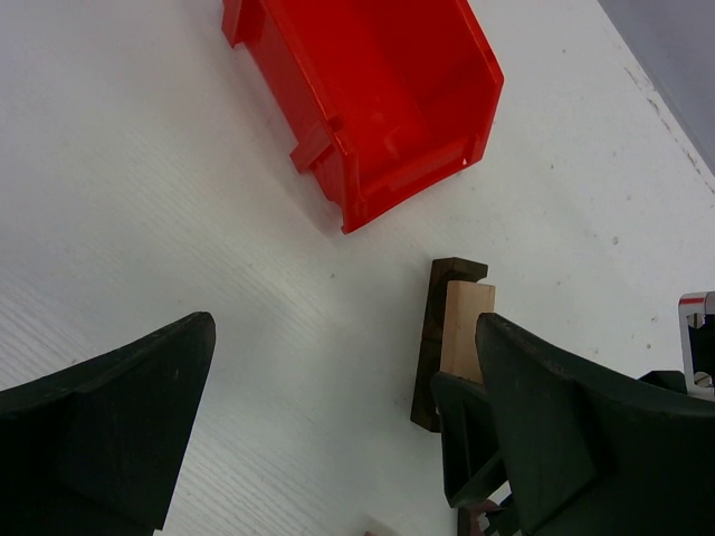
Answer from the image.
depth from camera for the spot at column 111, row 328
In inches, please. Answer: 9.6 in.
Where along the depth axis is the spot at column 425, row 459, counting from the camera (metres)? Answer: 0.319 m.
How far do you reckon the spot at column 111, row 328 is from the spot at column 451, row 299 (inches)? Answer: 8.2 in.
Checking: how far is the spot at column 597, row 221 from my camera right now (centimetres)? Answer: 39.8 cm.
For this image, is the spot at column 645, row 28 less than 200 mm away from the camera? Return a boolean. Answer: False
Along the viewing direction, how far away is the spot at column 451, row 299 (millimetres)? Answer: 295 mm.
